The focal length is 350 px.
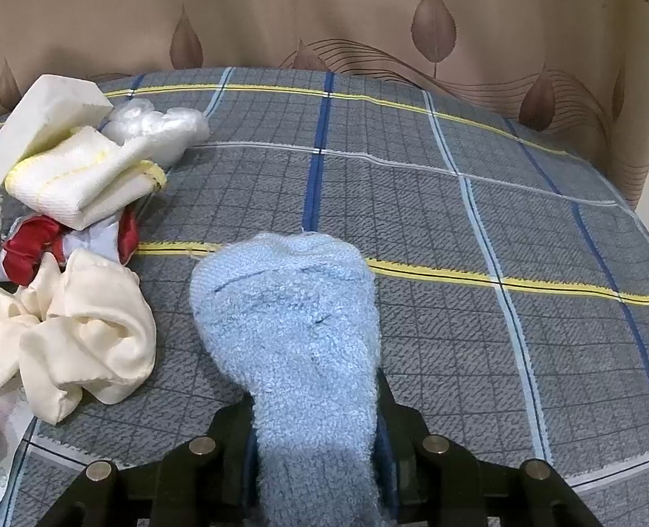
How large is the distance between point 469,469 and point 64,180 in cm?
19.3

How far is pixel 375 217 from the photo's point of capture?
19.6 centimetres

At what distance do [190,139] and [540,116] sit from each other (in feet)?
1.332

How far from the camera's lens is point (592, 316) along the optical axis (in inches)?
6.26

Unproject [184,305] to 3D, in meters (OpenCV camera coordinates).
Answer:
(-0.061, 0.018, 0.142)

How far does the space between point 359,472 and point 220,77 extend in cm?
36.2

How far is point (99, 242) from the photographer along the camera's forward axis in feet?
0.443

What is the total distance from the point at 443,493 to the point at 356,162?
0.215 meters

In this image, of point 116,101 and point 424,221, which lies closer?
point 424,221

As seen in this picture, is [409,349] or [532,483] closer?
[532,483]

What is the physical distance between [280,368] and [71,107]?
17.9cm

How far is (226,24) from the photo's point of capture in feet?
0.963

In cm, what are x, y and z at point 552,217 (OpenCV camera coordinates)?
(17.3, -3.8, 22.2)

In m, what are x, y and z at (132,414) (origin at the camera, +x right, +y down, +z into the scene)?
(-0.071, 0.055, 0.106)

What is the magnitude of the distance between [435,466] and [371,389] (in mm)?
33

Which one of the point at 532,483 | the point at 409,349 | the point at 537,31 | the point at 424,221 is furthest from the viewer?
the point at 537,31

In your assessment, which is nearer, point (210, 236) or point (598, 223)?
point (210, 236)

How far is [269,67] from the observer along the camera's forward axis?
334 millimetres

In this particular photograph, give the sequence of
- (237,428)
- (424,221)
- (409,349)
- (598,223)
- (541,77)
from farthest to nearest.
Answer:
(541,77) > (598,223) > (424,221) > (409,349) > (237,428)

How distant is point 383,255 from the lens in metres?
0.175

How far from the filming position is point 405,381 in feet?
0.421

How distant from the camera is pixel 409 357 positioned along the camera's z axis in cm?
13.6

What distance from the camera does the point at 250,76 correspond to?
317mm
